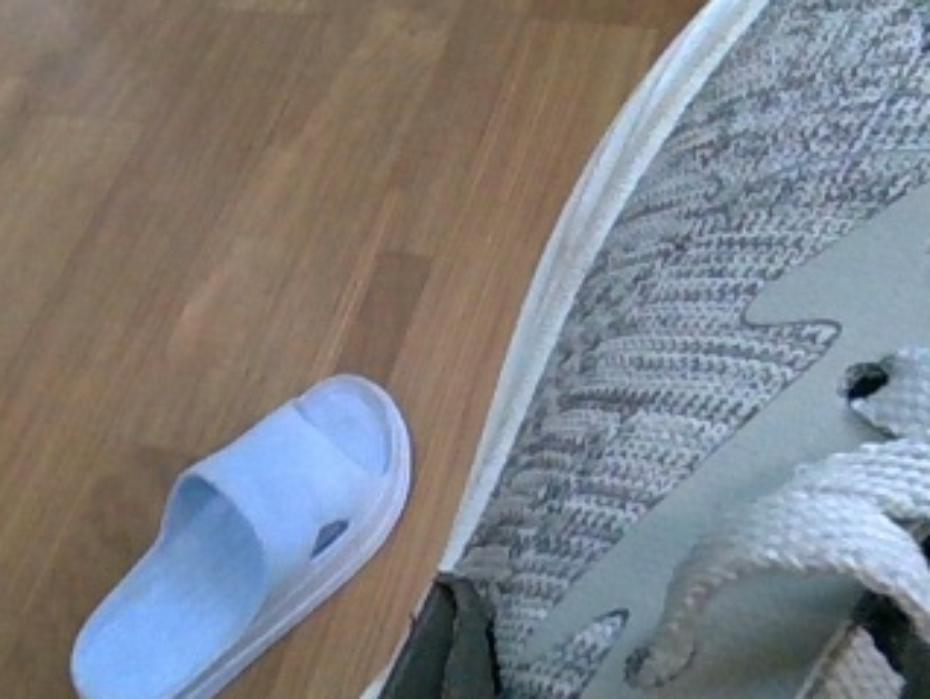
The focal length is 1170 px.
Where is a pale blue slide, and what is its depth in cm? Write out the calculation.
Location: (241, 554)
Opposite edges: (76, 691), (399, 411)
Size in the image = √((399 - 76)² + (691 - 411)²) = 427 px
Real size ≈ 22.6 cm
Distance from the camera = focal length × real size / size in the image = 1170 × 22.6 / 427 = 61.9 cm
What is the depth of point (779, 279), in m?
0.096
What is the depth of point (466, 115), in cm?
81.1
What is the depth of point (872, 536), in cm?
6.6
